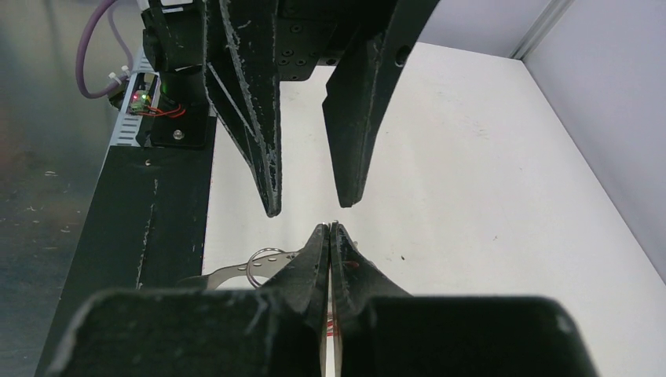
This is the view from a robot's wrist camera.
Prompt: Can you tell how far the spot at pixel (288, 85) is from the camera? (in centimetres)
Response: around 57.1 centimetres

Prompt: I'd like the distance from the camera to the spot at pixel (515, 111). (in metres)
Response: around 0.696 metres

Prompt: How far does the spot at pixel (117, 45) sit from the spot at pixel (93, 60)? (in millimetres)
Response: around 49 millimetres

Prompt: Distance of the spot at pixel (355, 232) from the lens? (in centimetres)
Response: around 44.8 centimetres

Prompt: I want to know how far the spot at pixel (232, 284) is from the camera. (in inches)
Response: around 14.8 inches

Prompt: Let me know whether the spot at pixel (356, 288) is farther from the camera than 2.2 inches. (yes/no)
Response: yes

